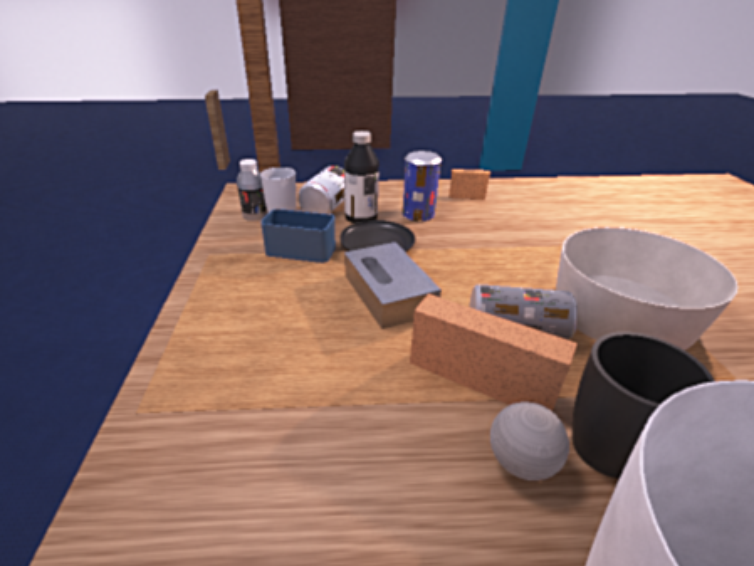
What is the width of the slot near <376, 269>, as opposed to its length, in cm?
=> 2.4 centimeters.
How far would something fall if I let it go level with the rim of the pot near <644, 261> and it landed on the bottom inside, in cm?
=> 8.0 centimeters.
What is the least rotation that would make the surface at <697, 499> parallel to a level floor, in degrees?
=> 84 degrees.
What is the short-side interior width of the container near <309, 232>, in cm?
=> 5.8 centimeters.
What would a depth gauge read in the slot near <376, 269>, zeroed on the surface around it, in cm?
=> 1.3 centimeters.
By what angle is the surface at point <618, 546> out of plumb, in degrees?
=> 4 degrees.
